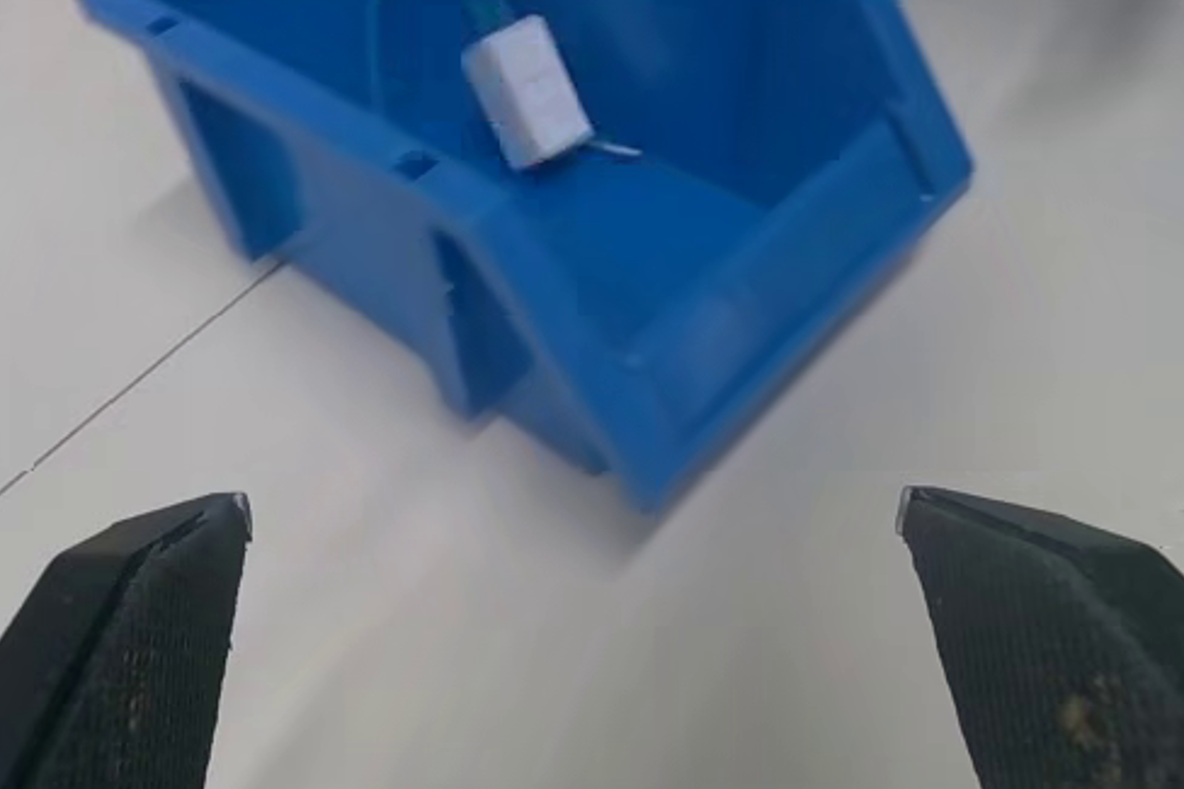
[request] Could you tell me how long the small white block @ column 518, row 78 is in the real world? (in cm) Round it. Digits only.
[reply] 4
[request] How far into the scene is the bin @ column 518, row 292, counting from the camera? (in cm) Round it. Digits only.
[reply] 17
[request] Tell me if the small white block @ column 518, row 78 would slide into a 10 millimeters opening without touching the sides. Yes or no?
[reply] no
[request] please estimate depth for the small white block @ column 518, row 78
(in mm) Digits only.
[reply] 272
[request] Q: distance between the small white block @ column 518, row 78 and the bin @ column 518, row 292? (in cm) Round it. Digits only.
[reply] 13
